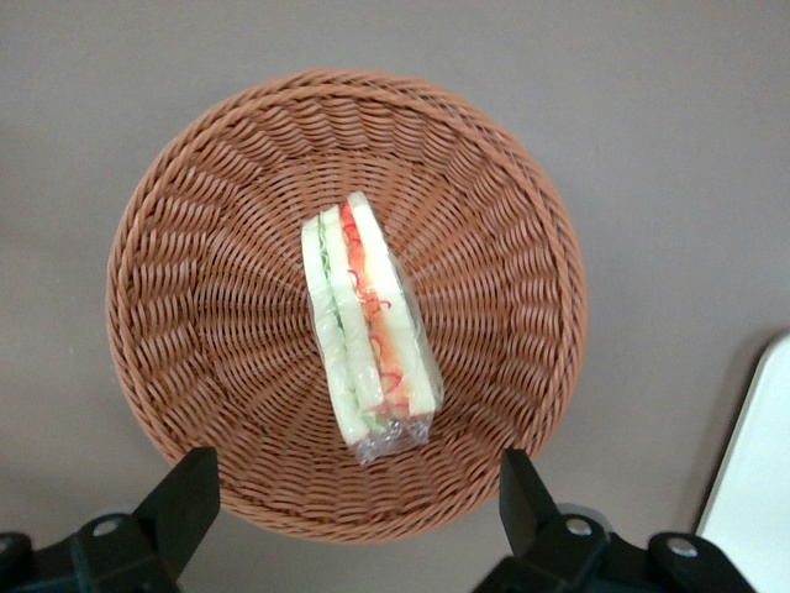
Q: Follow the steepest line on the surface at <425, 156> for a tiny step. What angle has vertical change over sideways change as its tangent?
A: 64°.
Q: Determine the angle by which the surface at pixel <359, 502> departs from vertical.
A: 33°.
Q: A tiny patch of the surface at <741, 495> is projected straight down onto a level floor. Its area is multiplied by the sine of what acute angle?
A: 90°.
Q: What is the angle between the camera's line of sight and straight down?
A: 8°.
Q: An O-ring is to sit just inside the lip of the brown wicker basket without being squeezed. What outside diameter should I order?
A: 27 cm.
